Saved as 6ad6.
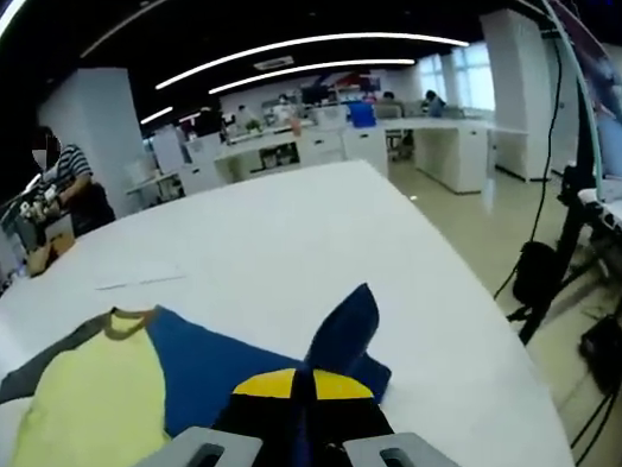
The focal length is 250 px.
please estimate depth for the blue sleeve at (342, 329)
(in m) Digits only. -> 0.12
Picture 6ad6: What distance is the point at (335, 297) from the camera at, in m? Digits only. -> 0.29
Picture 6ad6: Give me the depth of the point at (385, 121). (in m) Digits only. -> 2.50
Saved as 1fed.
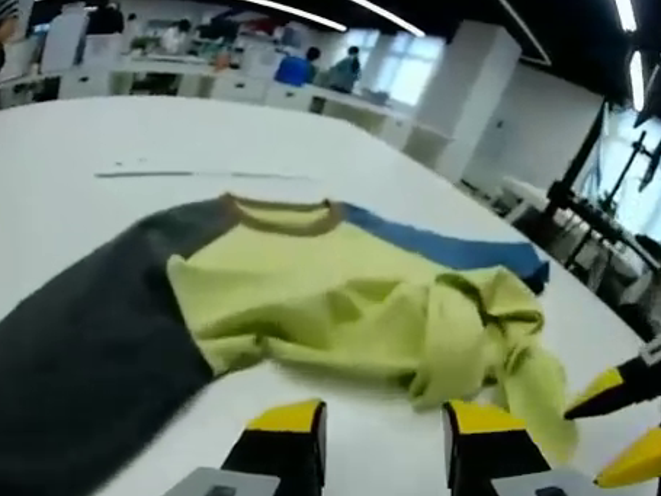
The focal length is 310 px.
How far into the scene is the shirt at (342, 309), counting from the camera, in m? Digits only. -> 0.19
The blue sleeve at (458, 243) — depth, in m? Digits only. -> 0.36
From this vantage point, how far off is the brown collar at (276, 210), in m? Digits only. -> 0.31
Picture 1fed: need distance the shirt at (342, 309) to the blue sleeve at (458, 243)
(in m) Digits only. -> 0.24
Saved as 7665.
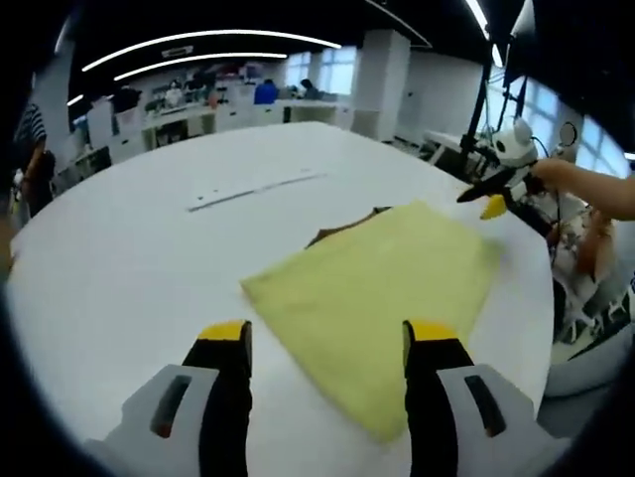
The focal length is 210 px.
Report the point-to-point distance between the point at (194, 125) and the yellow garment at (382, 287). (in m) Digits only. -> 4.75
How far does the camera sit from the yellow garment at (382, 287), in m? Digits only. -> 0.23
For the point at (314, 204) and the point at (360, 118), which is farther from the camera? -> point at (360, 118)
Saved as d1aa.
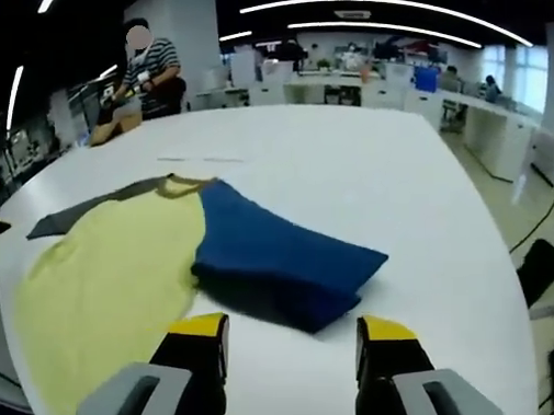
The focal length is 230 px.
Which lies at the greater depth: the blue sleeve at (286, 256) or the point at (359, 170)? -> point at (359, 170)
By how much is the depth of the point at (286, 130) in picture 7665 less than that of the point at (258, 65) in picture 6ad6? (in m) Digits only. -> 3.72
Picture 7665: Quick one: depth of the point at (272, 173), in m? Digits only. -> 0.43
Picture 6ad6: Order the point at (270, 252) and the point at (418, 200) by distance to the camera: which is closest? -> point at (270, 252)
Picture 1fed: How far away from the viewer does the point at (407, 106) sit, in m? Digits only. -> 4.36
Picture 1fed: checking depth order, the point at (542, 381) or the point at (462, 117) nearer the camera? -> point at (542, 381)
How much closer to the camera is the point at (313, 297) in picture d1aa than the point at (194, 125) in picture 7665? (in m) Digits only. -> 3.12
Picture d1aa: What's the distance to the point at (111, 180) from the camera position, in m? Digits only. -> 0.51
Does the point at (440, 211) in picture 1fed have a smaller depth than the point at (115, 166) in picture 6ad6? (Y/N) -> Y.
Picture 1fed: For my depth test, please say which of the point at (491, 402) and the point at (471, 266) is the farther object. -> point at (471, 266)
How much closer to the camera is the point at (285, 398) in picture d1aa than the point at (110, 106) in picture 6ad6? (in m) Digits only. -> 2.11
